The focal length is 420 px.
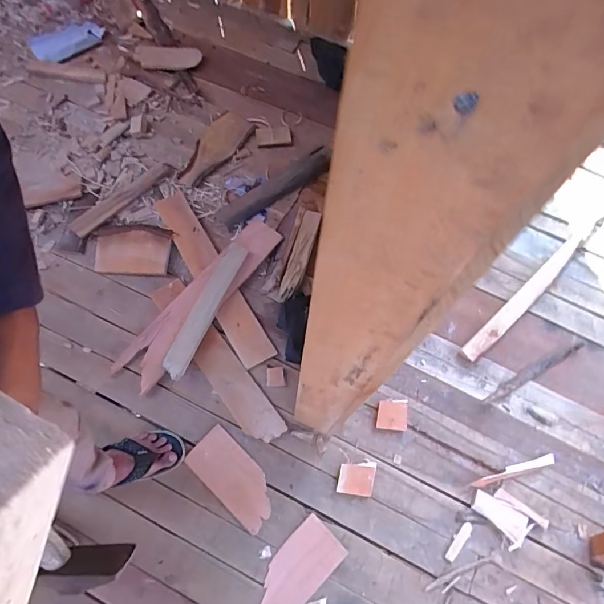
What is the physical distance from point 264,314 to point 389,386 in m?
0.39

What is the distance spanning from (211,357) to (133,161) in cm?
75.6

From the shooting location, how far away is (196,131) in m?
1.45

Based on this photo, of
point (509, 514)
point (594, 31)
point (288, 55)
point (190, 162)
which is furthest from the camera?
point (288, 55)

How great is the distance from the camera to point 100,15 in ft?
5.90

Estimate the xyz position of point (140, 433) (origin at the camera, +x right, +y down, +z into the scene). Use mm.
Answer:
(-400, 324, 1024)

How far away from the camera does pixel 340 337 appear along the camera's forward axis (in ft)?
1.37

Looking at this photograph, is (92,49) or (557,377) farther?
(92,49)

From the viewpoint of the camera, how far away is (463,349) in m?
1.14

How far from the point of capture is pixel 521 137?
0.16 metres

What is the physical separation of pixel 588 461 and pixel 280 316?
34.08 inches

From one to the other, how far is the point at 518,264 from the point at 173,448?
3.666 ft

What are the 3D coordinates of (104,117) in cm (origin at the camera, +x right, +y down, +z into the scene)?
(-70.6, -65.6, 150.8)

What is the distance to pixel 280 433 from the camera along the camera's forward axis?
1.03 m

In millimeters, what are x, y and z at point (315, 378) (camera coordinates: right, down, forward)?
(19, 111, 600)

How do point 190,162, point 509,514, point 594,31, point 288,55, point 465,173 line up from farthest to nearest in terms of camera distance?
point 288,55 → point 190,162 → point 509,514 → point 465,173 → point 594,31

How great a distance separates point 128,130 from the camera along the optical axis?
1.47m

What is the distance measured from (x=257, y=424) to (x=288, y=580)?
34.4 cm

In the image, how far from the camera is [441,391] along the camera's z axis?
1109mm

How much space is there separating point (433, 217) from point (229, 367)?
3.103 feet

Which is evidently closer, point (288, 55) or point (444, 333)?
point (444, 333)

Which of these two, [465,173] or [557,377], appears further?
[557,377]

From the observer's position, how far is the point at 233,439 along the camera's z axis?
1.03 meters
